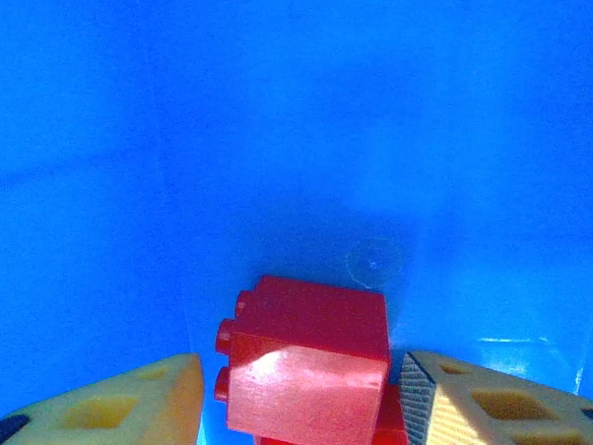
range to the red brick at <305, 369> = 89 mm
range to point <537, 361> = 114 mm
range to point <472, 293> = 111 mm
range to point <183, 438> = 78 mm
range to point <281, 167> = 109 mm
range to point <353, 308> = 101 mm
